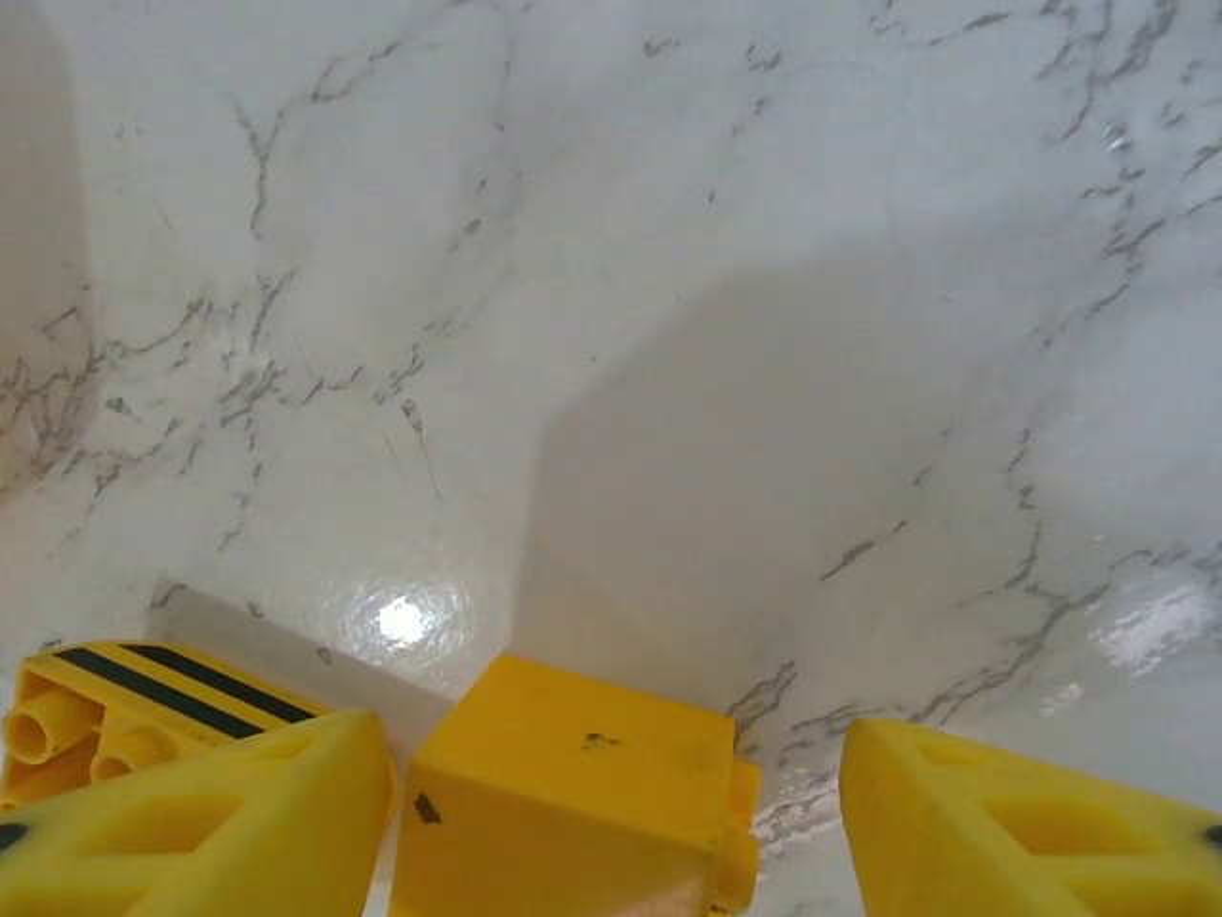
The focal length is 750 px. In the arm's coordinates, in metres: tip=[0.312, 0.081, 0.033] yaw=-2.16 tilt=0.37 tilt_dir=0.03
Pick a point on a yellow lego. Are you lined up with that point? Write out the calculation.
Yellow lego: pixel (566, 793)
Spot straight below the gripper: (615, 754)
Error right in the picture ≈ -0.004 m
Error up in the picture ≈ -0.003 m
Picture right, in the arm's axes = (cos(yaw), sin(yaw)) = (cos(-2.16), sin(-2.16)) = (-0.556, -0.831)
Picture up, in the arm's axes = (-sin(yaw), cos(yaw)) = (0.831, -0.556)
Move = error right × picture right + error up × picture up = -0.004 × (-0.556, -0.831) + (-0.003) × (0.831, -0.556) = (0.000, 0.005) m
Target = tip + move = (0.312, 0.081) + (0.000, 0.005) = (0.312, 0.086) m
Distance to move = √(0.000² + 0.005²) = 0.005 m
Lined up (within 0.02 m)? 0.005 < 0.02, so yes
